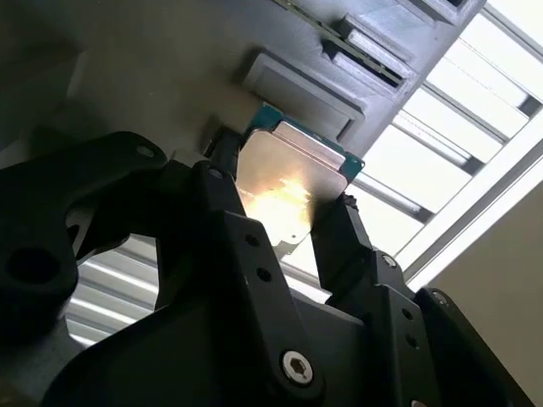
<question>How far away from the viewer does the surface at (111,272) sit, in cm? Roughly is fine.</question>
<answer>26</answer>
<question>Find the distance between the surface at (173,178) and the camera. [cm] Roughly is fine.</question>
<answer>11</answer>
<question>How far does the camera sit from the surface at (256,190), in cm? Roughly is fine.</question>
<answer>14</answer>
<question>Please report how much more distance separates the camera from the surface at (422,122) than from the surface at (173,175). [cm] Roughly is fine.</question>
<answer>9</answer>
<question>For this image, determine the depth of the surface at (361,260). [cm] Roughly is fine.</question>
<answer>13</answer>
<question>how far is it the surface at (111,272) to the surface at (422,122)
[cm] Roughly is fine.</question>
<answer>21</answer>
